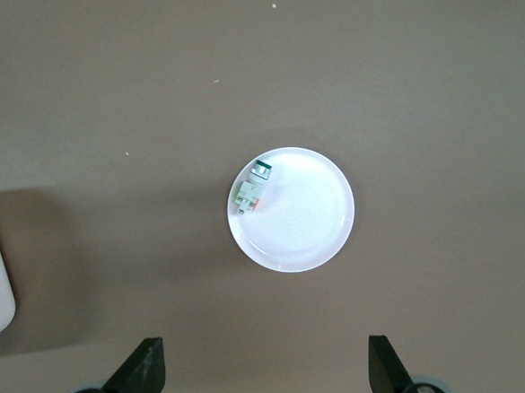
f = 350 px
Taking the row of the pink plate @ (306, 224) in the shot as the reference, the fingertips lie below it.
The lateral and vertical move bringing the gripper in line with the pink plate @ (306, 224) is 1.6 inches to the right and 0.2 inches up.
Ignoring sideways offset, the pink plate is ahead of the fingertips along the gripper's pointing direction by 14.4 inches.
